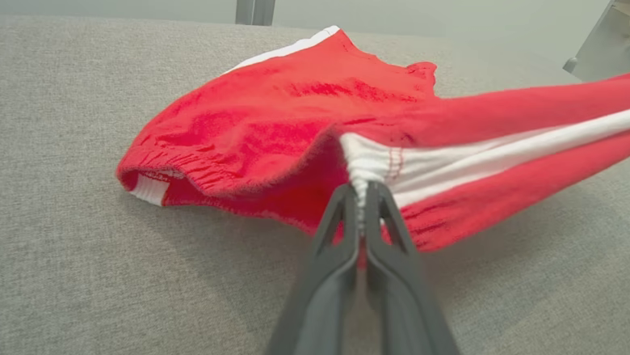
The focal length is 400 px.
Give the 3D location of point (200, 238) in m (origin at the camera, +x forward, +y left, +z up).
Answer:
(0.225, 0.063, -0.034)

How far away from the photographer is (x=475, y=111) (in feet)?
0.411

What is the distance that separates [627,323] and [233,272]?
28.4 cm

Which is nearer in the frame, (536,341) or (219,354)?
(219,354)

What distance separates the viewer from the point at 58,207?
221 millimetres

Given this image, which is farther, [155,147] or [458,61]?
[458,61]

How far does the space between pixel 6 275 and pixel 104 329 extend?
2.12 inches

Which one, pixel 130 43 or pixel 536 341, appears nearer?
pixel 536 341

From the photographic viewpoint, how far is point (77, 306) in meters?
0.188

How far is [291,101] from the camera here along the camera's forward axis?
1.008 feet

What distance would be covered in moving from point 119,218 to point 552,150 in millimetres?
214

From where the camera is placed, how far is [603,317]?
10.36 inches

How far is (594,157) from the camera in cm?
15.0

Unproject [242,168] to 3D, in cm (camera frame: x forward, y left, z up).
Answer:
(21.8, 3.9, 0.5)

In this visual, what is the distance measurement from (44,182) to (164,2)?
1.859 ft

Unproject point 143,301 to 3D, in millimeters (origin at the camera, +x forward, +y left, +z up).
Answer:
(196, 82, -59)

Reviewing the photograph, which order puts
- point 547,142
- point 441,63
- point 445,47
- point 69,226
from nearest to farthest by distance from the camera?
point 547,142 → point 69,226 → point 441,63 → point 445,47

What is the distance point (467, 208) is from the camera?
0.123m

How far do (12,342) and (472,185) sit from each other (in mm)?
197

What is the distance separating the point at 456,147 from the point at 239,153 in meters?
0.137

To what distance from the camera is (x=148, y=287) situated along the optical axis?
0.657 feet

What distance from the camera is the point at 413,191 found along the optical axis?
11.5 centimetres

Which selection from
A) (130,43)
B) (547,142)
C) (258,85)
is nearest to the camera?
(547,142)
